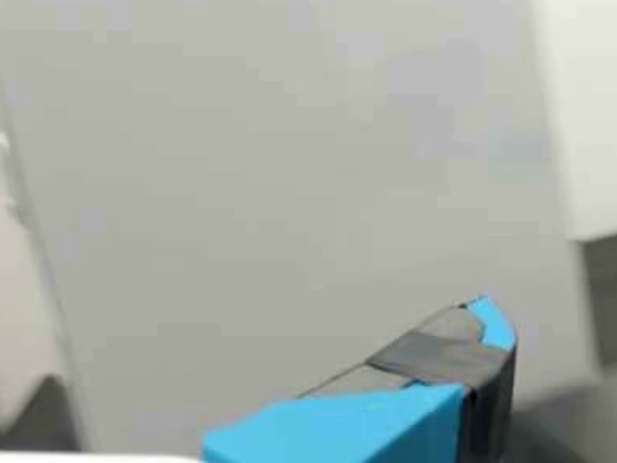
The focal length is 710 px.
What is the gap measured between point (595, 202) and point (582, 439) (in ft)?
3.247

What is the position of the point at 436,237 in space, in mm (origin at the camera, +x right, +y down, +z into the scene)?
(63, 3, 342)

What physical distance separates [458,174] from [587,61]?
93.7 cm

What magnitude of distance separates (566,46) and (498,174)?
91.0 centimetres

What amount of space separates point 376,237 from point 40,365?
985 millimetres

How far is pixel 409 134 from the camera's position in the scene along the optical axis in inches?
13.15

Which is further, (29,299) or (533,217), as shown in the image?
(29,299)

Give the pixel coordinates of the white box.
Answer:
(277, 139)

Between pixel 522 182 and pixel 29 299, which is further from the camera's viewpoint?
pixel 29 299

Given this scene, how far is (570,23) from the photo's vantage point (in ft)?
3.760

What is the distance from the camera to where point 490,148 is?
1.147ft

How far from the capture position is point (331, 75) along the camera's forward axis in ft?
1.046

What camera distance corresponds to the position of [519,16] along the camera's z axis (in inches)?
13.71

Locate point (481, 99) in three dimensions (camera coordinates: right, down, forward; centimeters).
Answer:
(8.5, -6.5, 34.5)

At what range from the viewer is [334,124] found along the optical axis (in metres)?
0.321

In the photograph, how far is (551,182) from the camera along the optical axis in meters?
0.363

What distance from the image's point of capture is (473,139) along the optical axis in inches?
13.61

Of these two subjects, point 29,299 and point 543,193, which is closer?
point 543,193
